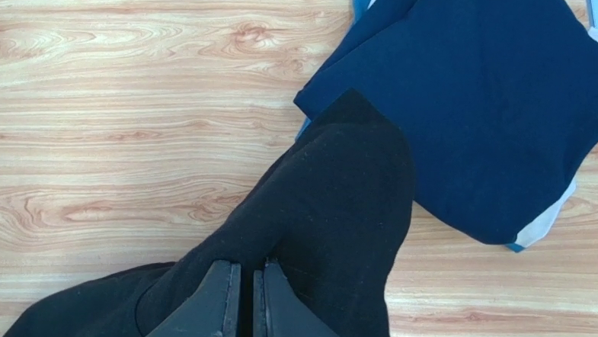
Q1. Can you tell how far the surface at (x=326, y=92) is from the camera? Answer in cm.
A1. 44.1

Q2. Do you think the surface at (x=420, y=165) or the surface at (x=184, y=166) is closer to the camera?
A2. surface at (x=420, y=165)

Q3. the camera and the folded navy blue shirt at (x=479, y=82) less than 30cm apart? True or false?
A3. false

